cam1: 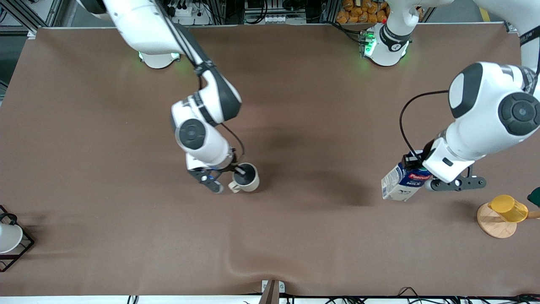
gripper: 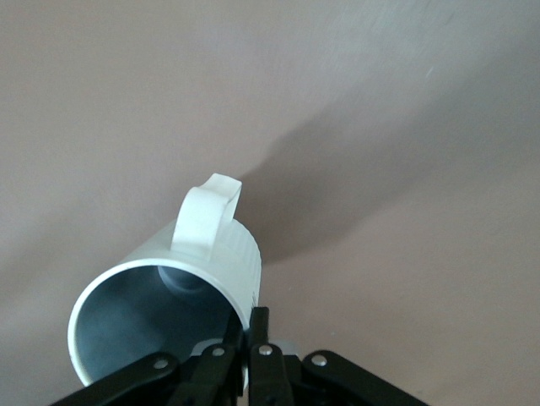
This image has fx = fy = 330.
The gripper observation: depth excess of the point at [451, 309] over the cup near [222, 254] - 0.117 m.
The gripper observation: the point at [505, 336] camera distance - 0.283 m.
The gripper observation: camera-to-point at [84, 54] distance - 0.253 m.
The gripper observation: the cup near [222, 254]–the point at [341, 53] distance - 0.173 m.
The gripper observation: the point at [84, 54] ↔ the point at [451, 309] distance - 0.369 m.
